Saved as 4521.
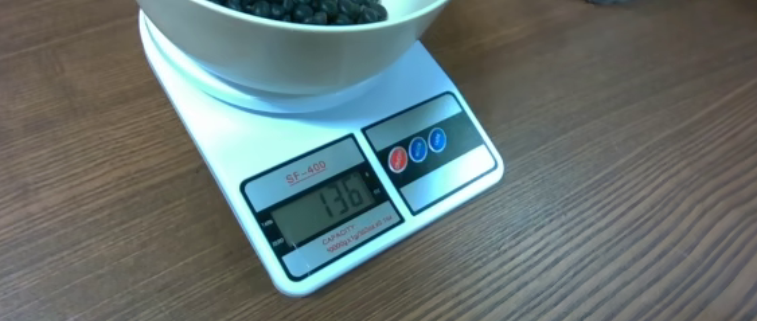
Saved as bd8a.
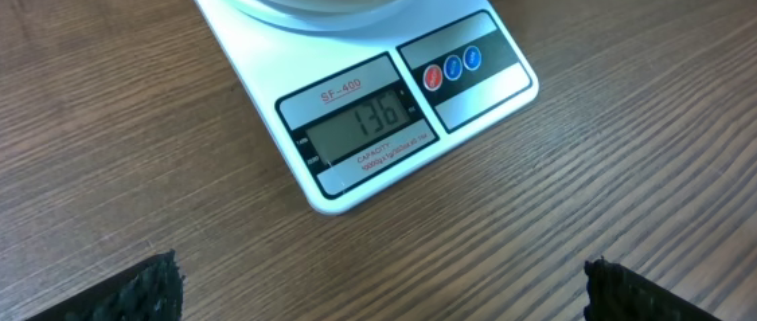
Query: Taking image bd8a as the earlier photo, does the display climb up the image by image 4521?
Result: no
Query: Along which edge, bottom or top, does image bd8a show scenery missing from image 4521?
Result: bottom
